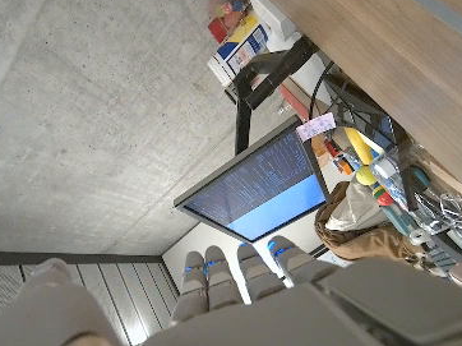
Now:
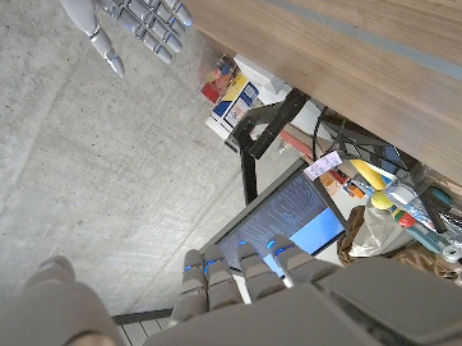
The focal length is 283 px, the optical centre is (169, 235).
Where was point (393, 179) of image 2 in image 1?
[381, 153]
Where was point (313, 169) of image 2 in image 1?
[306, 128]
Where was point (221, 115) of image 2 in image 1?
[225, 58]
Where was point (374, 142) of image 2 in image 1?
[371, 110]
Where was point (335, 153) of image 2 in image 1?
[330, 116]
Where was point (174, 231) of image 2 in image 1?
[160, 179]
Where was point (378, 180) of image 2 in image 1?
[367, 153]
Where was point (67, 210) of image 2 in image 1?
[50, 135]
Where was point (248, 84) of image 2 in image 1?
[258, 27]
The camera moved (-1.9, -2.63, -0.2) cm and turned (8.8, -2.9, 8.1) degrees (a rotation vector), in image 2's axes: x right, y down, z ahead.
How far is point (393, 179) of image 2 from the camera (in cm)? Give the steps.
Same point in image 1: (381, 153)
Lens distortion: small, but non-square pixels can throw off triangulation
Estimated depth: about 71.4 cm
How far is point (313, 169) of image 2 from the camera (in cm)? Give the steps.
Same point in image 1: (306, 128)
Lens distortion: small, but non-square pixels can throw off triangulation
Estimated depth: about 68.2 cm
